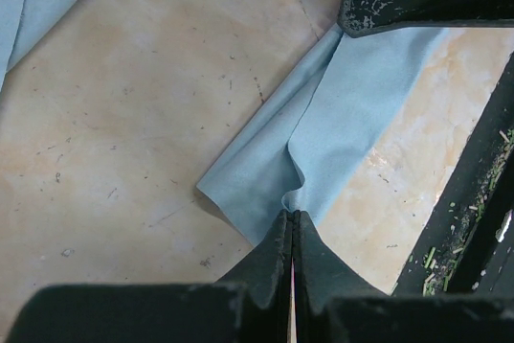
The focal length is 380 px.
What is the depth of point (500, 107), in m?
0.219
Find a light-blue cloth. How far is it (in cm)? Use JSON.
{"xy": [299, 150], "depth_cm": 16.1}
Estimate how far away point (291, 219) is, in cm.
13.5
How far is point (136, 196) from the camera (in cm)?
14.7
